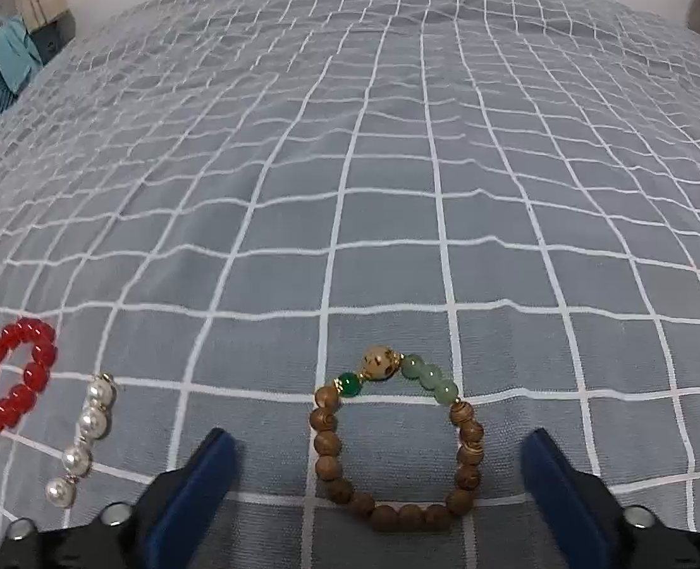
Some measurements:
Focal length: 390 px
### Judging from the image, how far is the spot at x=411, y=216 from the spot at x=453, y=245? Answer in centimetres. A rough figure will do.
3 cm

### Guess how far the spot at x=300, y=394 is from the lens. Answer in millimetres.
130 mm, roughly.

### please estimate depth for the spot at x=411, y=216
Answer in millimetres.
Approximately 184 mm.

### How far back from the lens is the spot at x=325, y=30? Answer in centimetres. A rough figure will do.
Roughly 47 cm from the viewpoint.

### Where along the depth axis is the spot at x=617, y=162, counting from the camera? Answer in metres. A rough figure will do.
0.23 m.

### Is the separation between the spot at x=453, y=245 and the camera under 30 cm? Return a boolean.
True

